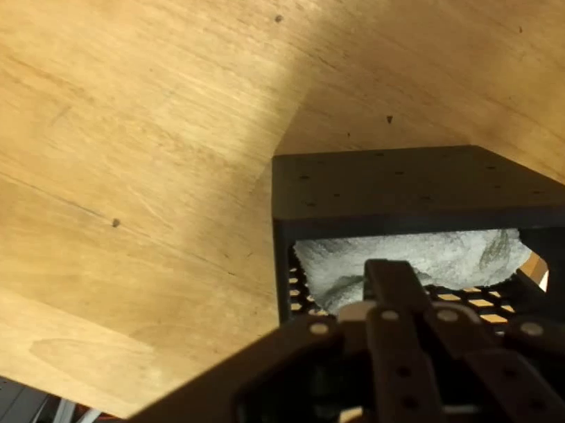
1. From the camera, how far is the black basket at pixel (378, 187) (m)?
0.240 m.
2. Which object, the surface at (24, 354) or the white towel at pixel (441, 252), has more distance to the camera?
The surface at (24, 354).
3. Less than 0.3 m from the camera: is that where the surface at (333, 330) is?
Yes.
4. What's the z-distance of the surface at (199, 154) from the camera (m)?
0.333 m.
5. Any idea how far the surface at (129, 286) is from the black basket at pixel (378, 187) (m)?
0.204 m.
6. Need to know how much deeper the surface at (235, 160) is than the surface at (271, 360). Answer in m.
0.228 m.
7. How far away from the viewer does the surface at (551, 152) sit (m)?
0.336 m.
